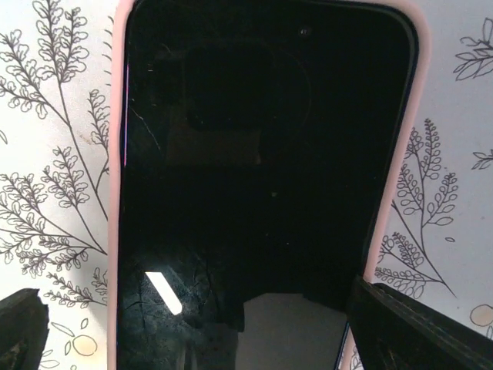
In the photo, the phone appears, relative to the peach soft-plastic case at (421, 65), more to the left.
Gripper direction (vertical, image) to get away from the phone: down.
